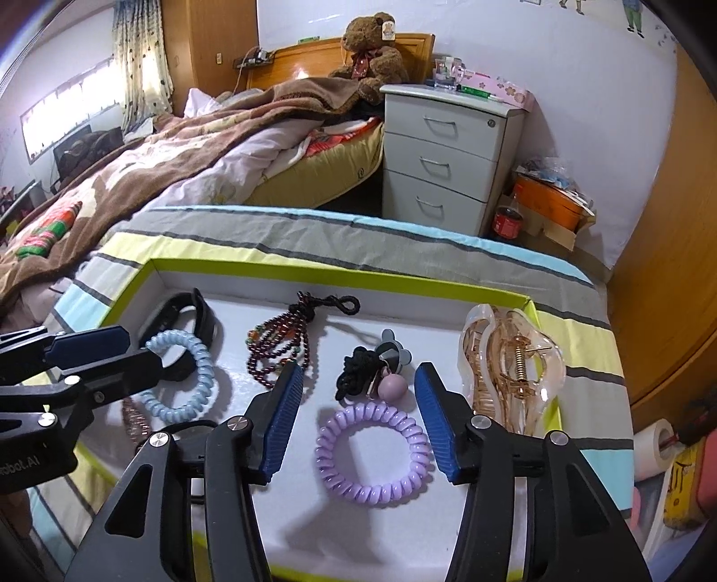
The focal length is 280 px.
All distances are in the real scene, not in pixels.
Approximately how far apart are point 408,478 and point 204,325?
14.2 cm

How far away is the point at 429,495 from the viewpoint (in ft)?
0.339

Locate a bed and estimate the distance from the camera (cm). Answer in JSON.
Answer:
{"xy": [187, 148], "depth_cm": 72.9}

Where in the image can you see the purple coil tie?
[372, 451]

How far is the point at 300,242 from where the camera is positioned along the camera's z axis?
228 mm

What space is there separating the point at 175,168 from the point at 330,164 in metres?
0.462

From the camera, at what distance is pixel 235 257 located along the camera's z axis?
21.7 centimetres

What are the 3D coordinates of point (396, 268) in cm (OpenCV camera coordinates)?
(3.0, -2.4, 20.6)

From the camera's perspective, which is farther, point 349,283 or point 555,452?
point 349,283

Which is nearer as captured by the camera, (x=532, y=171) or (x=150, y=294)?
(x=150, y=294)

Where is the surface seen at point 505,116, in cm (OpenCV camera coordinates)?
(39.1, -48.4, 52.3)

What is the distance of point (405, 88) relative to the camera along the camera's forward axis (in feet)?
2.119

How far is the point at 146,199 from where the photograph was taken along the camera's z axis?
17.43 inches

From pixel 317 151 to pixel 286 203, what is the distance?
0.193m

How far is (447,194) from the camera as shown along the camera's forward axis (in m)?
0.804

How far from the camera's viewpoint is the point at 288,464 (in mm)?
115

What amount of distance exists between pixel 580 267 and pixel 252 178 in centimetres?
134.7

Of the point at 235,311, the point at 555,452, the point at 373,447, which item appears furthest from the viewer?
the point at 235,311

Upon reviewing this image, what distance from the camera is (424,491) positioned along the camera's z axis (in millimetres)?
105

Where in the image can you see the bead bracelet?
(278, 354)
